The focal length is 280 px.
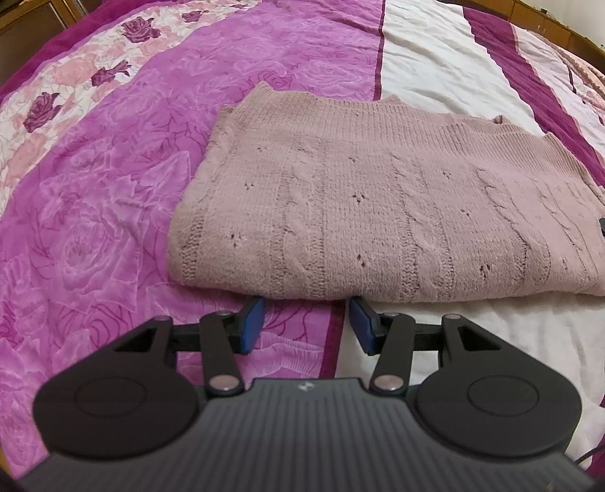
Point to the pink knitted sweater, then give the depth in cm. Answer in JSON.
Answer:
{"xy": [378, 197], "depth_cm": 18.2}

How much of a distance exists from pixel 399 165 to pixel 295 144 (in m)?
0.09

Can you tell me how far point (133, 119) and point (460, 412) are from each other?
38.2 centimetres

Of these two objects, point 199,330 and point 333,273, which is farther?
point 333,273

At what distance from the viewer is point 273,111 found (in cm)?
24.8

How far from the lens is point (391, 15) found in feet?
1.80

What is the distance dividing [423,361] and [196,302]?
134 mm

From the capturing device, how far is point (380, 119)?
0.858ft

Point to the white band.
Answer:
(435, 64)

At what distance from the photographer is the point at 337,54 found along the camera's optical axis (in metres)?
0.39

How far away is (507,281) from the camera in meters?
0.14

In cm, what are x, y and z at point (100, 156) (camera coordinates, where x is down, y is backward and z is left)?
(-8.5, -23.7, 22.4)

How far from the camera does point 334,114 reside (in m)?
0.26

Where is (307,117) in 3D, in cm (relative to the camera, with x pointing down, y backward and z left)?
(-11.1, -25.3, -0.1)

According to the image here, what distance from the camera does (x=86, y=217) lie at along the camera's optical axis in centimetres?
18.7

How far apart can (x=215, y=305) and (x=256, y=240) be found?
45mm

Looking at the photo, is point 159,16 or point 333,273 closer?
point 333,273

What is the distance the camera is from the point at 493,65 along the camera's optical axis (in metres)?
0.43

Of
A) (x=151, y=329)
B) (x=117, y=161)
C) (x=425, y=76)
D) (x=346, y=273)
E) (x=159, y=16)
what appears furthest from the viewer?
(x=159, y=16)

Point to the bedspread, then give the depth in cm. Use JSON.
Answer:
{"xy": [95, 227], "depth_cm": 18.0}
